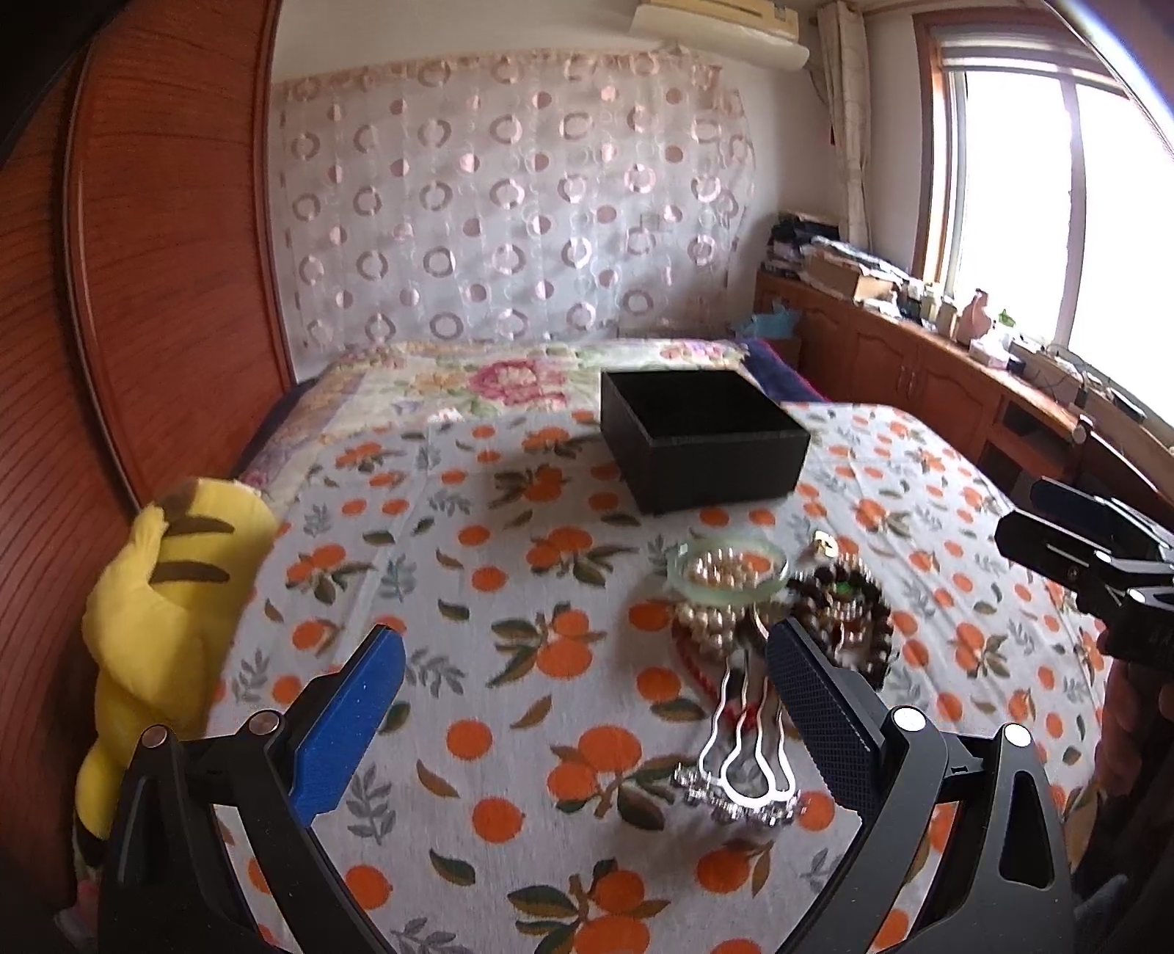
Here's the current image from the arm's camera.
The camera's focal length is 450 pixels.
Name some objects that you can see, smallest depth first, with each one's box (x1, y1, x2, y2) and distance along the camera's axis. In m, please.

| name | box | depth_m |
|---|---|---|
| silver hair comb | [672, 647, 798, 828] | 0.148 |
| floral bedspread | [209, 405, 1104, 954] | 0.157 |
| red cord bracelet | [672, 621, 758, 729] | 0.188 |
| pale green jade bangle | [667, 534, 789, 608] | 0.256 |
| black open box | [601, 371, 810, 514] | 0.273 |
| brown wooden cabinet | [907, 343, 1000, 462] | 1.059 |
| floral bedspread | [241, 339, 745, 514] | 1.140 |
| brown wooden cabinet | [848, 324, 911, 407] | 1.388 |
| cardboard box | [805, 255, 895, 302] | 1.442 |
| brown wooden cabinet | [798, 307, 855, 394] | 1.687 |

